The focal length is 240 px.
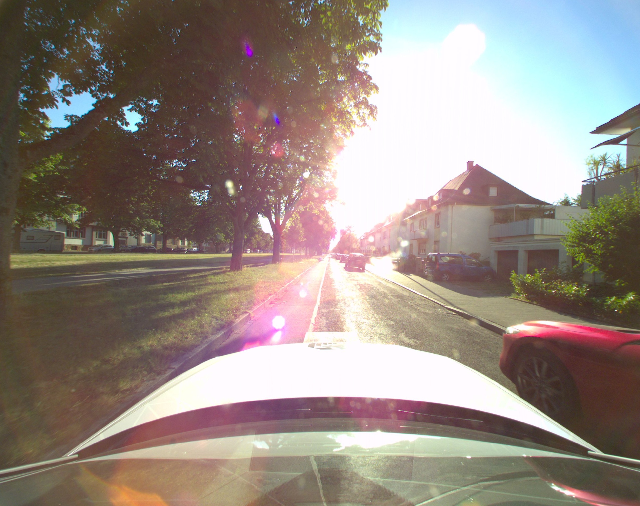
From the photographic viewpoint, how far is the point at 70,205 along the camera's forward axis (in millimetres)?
26492

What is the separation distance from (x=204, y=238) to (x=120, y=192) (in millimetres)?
11688

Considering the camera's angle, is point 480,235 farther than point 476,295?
Yes

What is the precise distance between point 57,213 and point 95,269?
2014 cm

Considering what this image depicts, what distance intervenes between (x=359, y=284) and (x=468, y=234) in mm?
17349

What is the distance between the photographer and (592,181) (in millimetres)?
8754

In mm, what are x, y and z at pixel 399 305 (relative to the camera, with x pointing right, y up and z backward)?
(2380, -1696, -7624)

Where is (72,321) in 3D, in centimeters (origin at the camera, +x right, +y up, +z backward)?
(-437, -119, -416)

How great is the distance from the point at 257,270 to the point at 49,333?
12.0 meters

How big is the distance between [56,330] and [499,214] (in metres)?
30.2

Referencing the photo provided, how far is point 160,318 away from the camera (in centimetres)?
473

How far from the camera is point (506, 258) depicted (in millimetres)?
16427

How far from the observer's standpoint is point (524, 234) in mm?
19707

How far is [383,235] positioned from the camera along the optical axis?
171ft

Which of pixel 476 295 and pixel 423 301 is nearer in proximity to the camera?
pixel 423 301

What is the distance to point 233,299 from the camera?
689 cm

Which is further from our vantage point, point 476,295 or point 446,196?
point 446,196

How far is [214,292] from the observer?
7589 millimetres

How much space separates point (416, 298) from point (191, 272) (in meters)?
10.9

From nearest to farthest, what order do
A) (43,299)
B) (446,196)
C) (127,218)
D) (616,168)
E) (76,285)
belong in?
(43,299) → (76,285) → (616,168) → (127,218) → (446,196)

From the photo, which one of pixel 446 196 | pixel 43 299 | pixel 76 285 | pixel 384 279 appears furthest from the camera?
pixel 446 196

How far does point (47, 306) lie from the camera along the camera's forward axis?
4.63m

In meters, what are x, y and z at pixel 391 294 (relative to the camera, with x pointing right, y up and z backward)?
(2.75, -1.73, -9.78)
